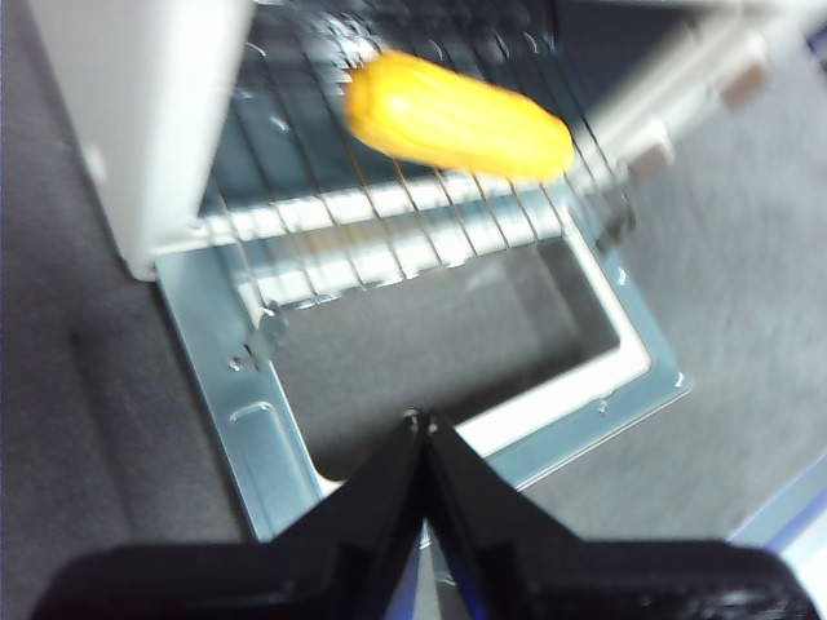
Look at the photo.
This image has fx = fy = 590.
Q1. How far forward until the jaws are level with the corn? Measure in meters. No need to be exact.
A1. Approx. 0.17 m.

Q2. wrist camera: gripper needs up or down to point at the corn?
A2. Up.

